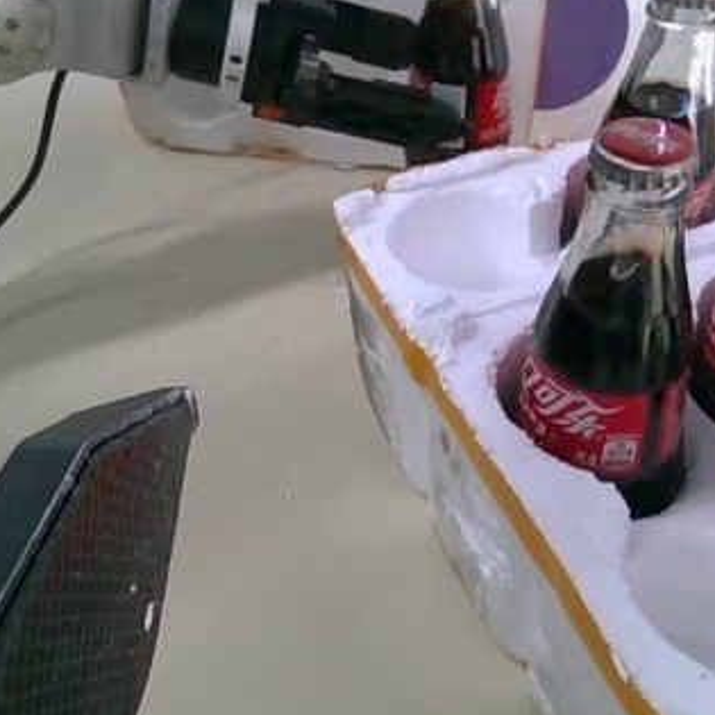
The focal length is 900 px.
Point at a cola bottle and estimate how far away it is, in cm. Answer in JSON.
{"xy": [602, 389], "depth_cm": 26.2}
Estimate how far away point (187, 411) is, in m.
0.097
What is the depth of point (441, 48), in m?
0.423
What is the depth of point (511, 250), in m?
0.370
